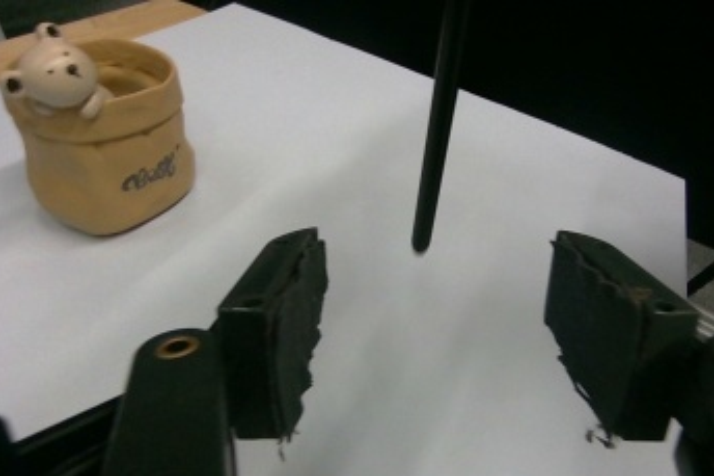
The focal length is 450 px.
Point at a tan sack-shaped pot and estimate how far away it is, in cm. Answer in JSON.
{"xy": [92, 96], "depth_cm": 20.0}
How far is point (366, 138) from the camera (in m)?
0.36
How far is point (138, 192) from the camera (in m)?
0.24
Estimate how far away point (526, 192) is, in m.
0.35
